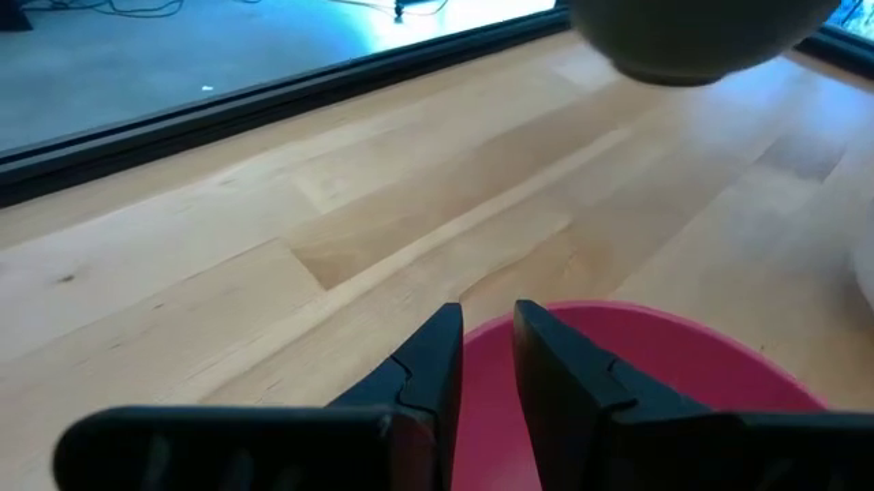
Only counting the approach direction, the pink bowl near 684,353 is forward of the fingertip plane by 2.6 cm.
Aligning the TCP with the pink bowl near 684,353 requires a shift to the right.
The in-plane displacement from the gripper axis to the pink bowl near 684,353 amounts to 6.9 cm to the right and 2.5 cm down.
